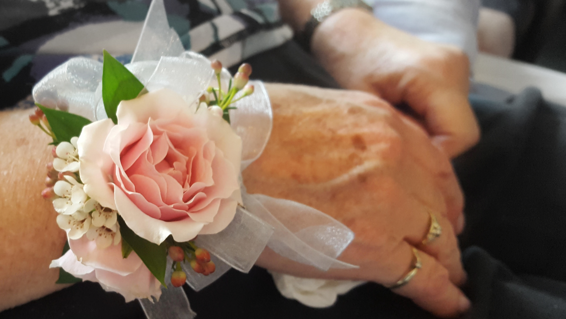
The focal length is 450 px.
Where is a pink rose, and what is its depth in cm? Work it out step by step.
Location: (163, 167)
Endpoints: (81, 135), (239, 196)
Size in pixels = √((239 − 81)² + (196 − 135)²) = 169 px
Real size ≈ 5.4 cm
Depth = focal length × real size / size in pixels = 450 × 5.4 / 169 = 14.4 cm
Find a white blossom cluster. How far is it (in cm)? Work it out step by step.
Location: (80, 203)
Endpoints: (55, 148), (103, 248)
Size in pixels = √((103 − 55)² + (248 − 148)²) = 111 px
Real size ≈ 3.5 cm
Depth = focal length × real size / size in pixels = 450 × 3.5 / 111 = 14.2 cm
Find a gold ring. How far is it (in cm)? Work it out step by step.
Location: (410, 272)
Endpoints: (394, 288), (418, 252)
Size in pixels = √((418 − 394)² + (288 − 252)²) = 43 px
Real size ≈ 2.1 cm
Depth = focal length × real size / size in pixels = 450 × 2.1 / 43 = 22.0 cm
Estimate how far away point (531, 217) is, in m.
0.266
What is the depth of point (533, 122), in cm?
29.4
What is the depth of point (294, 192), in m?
0.202
